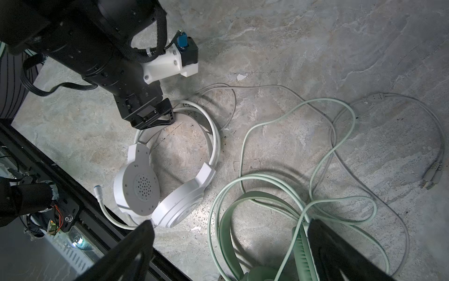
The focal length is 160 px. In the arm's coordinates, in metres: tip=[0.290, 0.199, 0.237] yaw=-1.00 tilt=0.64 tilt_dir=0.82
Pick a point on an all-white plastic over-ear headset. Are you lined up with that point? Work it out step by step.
All-white plastic over-ear headset: pixel (136, 183)
Spot straight below the gripper: (249, 182)
Error right in the picture ~ -0.204 m
Error up in the picture ~ 0.002 m
Picture right, in the arm's axes = (cos(yaw), sin(yaw)) = (cos(-1.00), sin(-1.00)) = (0.540, -0.841)
Picture up, in the arm's axes = (-sin(yaw), cos(yaw)) = (0.841, 0.540)
Move = error right * picture right + error up * picture up = -0.204 * (0.540, -0.841) + 0.002 * (0.841, 0.540) = (-0.108, 0.173) m
New position = tip + move = (0.290, 0.199) + (-0.108, 0.173) = (0.182, 0.372) m
Length of the move = sqrt((-0.108)**2 + 0.173**2) = 0.204 m
Lined up (within 0.02 m)? 0.204 >= 0.02, so no
